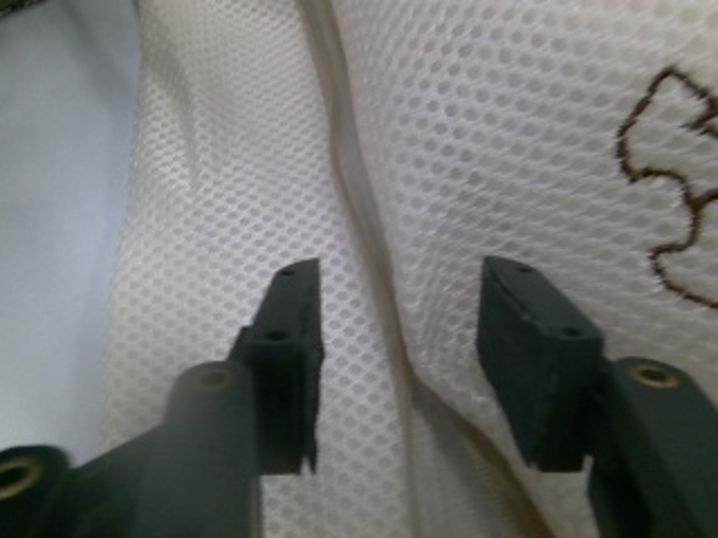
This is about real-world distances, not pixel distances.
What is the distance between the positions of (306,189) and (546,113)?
7.6cm

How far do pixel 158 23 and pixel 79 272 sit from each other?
0.093 metres

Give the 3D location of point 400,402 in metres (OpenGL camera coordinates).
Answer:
(0.010, -0.032, -0.116)

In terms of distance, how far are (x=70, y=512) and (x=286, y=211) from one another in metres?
0.102

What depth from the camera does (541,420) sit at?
7.1cm

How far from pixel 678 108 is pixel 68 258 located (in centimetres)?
16.5

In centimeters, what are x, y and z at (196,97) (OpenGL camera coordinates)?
(-5.6, 5.9, -16.8)

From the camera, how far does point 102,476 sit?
0.060 m

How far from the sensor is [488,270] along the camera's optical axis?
0.086 metres

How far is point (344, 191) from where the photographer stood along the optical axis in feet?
0.478

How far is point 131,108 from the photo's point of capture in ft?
0.590

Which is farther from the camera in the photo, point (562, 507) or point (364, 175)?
point (364, 175)

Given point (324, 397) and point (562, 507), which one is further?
point (324, 397)

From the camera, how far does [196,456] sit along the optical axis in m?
0.055

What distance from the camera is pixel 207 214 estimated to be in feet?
0.482

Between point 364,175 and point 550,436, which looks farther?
point 364,175

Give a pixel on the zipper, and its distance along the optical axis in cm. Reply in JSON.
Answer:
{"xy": [362, 202], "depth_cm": 14.3}

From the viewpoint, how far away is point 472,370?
0.313ft
